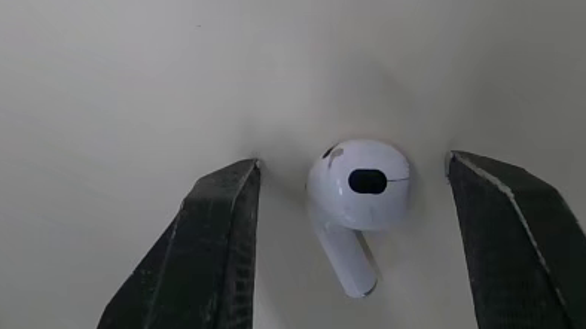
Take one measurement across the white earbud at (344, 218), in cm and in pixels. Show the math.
Real size ≈ 1.6 cm
Endpoints: (311, 218), (402, 218)
Apparent size = 402 - 311 = 91 px
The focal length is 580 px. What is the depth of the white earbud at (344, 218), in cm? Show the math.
Distance from the camera = focal length · real size / apparent size = 580 · 1.6 / 91 = 10.2 cm
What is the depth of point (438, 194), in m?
0.103
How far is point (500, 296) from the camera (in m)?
0.077
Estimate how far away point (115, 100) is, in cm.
10.0
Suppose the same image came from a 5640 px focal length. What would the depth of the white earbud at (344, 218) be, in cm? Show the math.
Distance from the camera = focal length · real size / apparent size = 5640 · 1.6 / 91 = 99.2 cm
